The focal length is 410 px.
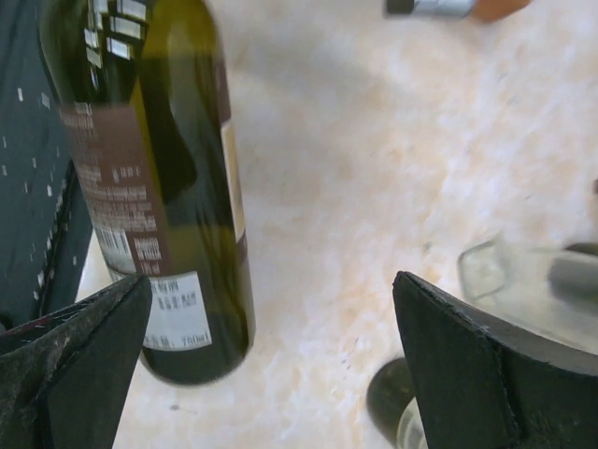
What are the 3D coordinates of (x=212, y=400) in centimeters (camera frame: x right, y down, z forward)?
(-6.7, 13.7, 30.9)

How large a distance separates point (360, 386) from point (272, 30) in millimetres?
298

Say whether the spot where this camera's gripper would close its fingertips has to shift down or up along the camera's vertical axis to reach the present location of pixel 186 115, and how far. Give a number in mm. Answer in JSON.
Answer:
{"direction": "up", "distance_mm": 68}

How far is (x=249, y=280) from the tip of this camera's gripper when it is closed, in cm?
8.7

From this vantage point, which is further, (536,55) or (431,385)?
(536,55)

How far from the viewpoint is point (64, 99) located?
157 mm

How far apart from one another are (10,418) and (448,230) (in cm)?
35.0

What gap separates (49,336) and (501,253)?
1.283 feet

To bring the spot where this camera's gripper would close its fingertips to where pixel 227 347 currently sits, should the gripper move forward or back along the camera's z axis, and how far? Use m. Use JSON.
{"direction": "forward", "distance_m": 0.068}

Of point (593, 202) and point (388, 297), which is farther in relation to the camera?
point (593, 202)

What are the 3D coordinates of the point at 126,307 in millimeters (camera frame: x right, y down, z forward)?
(-53, 25, 122)

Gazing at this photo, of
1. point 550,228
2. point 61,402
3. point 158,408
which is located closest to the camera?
point 61,402

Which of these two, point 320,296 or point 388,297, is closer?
point 320,296

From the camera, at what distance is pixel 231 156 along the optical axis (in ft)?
0.650

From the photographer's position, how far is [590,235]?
1.399 ft

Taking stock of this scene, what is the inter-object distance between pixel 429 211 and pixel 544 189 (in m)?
0.133

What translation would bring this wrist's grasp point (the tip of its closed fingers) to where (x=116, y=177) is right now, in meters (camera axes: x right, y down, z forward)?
(-0.065, -0.041, 0.014)

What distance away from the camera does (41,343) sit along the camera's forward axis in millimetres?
81

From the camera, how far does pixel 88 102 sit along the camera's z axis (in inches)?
6.03

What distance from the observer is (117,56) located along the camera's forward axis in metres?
0.153

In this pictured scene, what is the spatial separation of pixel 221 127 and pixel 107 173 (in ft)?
0.178

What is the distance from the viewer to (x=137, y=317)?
0.131 m

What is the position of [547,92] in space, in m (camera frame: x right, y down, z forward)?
(0.232, -0.124, 0.384)

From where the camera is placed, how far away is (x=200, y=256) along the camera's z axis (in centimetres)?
19.1

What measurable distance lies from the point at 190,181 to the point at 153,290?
0.054 meters

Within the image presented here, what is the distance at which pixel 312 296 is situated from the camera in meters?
0.327

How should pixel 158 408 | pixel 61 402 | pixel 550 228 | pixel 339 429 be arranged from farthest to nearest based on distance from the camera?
pixel 550 228 → pixel 339 429 → pixel 158 408 → pixel 61 402
